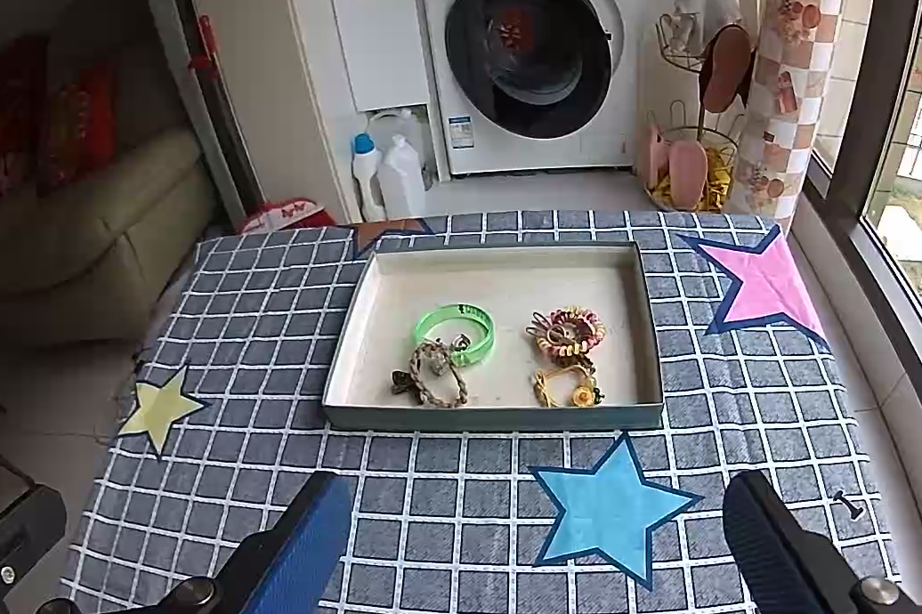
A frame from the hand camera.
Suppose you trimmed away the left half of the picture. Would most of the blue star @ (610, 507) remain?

Yes

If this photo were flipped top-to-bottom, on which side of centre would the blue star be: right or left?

Right

